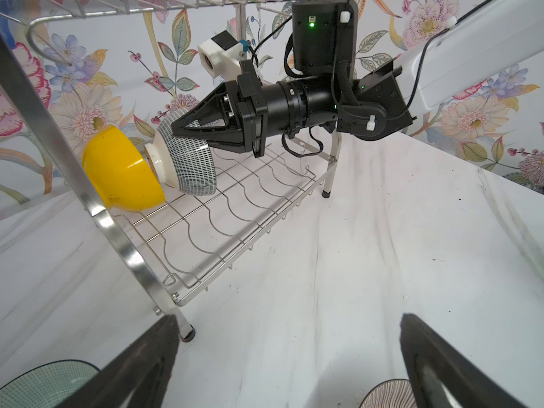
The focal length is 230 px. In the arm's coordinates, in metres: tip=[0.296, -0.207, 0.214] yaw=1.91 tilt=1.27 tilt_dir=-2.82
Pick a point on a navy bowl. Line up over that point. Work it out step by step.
Navy bowl: at (189, 166)
Where the gripper would land: (274, 405)
Offset right in the picture ≈ -0.112 m
Offset up in the picture ≈ 0.192 m
Picture right, in the arm's axes = (cos(yaw), sin(yaw)) = (cos(1.91), sin(1.91)) = (-0.333, 0.943)
Picture up, in the arm's axes = (-sin(yaw), cos(yaw)) = (-0.943, -0.333)
Move = offset right × picture right + offset up × picture up = -0.112 × (-0.333, 0.943) + 0.192 × (-0.943, -0.333) = (-0.144, -0.170) m
New position = tip + move = (0.296, -0.207) + (-0.144, -0.170) = (0.152, -0.377) m
Length of the move = √((-0.144)² + (-0.170)²) = 0.223 m
Lined up already (within 0.02 m)? 0.223 ≥ 0.02, so no
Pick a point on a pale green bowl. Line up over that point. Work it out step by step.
Pale green bowl: at (37, 381)
Where the gripper would land: (274, 405)
Offset right in the picture ≈ -0.204 m
Offset up in the picture ≈ 0.009 m
Picture right, in the arm's axes = (cos(yaw), sin(yaw)) = (cos(1.91), sin(1.91)) = (-0.333, 0.943)
Picture up, in the arm's axes = (-sin(yaw), cos(yaw)) = (-0.943, -0.333)
Move = offset right × picture right + offset up × picture up = -0.204 × (-0.333, 0.943) + 0.009 × (-0.943, -0.333) = (0.059, -0.195) m
New position = tip + move = (0.296, -0.207) + (0.059, -0.195) = (0.355, -0.402) m
Length of the move = √(0.059² + (-0.195)²) = 0.204 m
Lined up already (within 0.02 m)? 0.204 ≥ 0.02, so no
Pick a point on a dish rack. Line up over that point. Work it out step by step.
Dish rack: at (214, 226)
Where the gripper would land: (274, 405)
Offset right in the picture ≈ -0.101 m
Offset up in the picture ≈ 0.197 m
Picture right, in the arm's axes = (cos(yaw), sin(yaw)) = (cos(1.91), sin(1.91)) = (-0.333, 0.943)
Picture up, in the arm's axes = (-sin(yaw), cos(yaw)) = (-0.943, -0.333)
Move = offset right × picture right + offset up × picture up = -0.101 × (-0.333, 0.943) + 0.197 × (-0.943, -0.333) = (-0.152, -0.161) m
New position = tip + move = (0.296, -0.207) + (-0.152, -0.161) = (0.144, -0.368) m
Length of the move = √((-0.152)² + (-0.161)²) = 0.221 m
Lined up already (within 0.02 m)? 0.221 ≥ 0.02, so no
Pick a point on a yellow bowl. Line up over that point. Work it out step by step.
Yellow bowl: at (118, 169)
Where the gripper would land: (274, 405)
Offset right in the picture ≈ -0.188 m
Offset up in the picture ≈ 0.178 m
Picture right, in the arm's axes = (cos(yaw), sin(yaw)) = (cos(1.91), sin(1.91)) = (-0.333, 0.943)
Picture up, in the arm's axes = (-sin(yaw), cos(yaw)) = (-0.943, -0.333)
Move = offset right × picture right + offset up × picture up = -0.188 × (-0.333, 0.943) + 0.178 × (-0.943, -0.333) = (-0.105, -0.237) m
New position = tip + move = (0.296, -0.207) + (-0.105, -0.237) = (0.191, -0.444) m
Length of the move = √((-0.105)² + (-0.237)²) = 0.259 m
Lined up already (within 0.02 m)? 0.259 ≥ 0.02, so no
